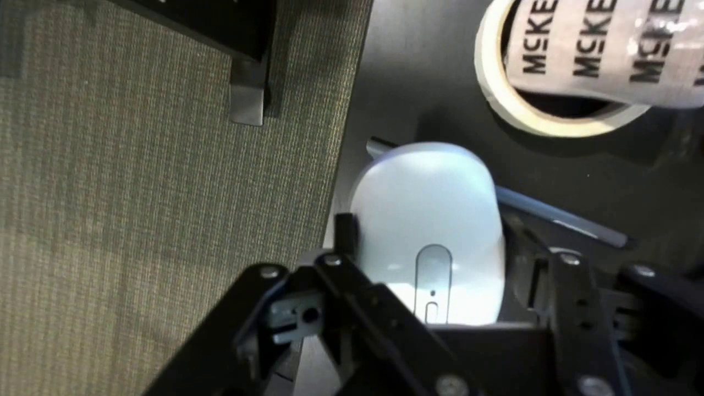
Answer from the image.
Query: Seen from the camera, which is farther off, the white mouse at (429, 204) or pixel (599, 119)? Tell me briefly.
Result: Pixel (599, 119) is further away.
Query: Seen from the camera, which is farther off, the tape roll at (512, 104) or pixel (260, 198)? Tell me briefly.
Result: Pixel (260, 198) is further away.
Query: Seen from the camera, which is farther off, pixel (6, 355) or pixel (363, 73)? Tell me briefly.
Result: Pixel (6, 355) is further away.
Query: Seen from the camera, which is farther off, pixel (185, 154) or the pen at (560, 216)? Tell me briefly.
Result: Pixel (185, 154) is further away.
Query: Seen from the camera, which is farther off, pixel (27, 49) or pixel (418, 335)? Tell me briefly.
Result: Pixel (27, 49) is further away.
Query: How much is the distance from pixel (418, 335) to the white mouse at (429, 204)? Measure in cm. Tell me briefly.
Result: approx 7.0 centimeters
